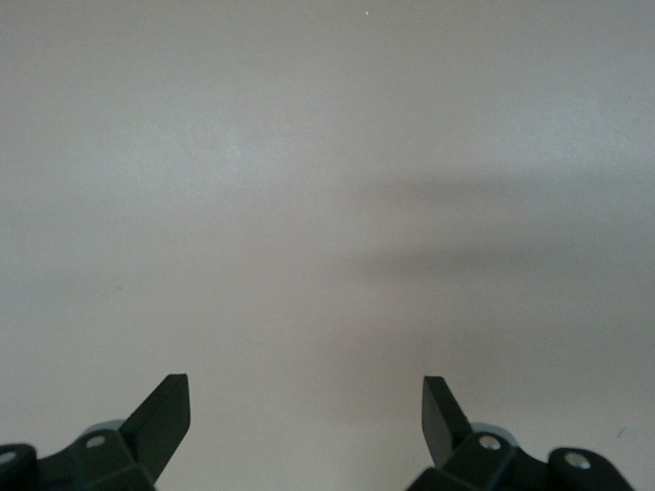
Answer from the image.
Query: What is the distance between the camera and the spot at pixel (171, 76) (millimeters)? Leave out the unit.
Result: 496
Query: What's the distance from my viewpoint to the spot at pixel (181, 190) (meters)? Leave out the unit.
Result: 0.524
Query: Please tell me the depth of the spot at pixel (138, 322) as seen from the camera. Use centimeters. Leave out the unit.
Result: 56.3
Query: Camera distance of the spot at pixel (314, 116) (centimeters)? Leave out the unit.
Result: 49.7
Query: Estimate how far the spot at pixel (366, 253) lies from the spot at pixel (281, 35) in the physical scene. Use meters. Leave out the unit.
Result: 0.291
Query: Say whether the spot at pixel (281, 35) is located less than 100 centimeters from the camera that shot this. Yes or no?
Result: yes
